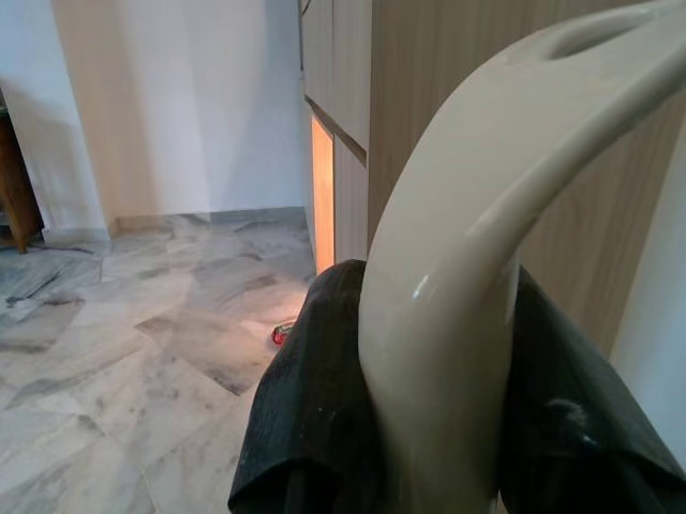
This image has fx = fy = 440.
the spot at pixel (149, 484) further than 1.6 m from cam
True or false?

false

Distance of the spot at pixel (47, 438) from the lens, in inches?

42.1 in

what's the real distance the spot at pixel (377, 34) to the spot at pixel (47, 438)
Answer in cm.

118.9 cm

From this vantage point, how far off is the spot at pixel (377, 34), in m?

0.517 m

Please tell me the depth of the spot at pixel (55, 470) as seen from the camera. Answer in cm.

98.6 cm

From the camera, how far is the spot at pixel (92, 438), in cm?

106.7 cm

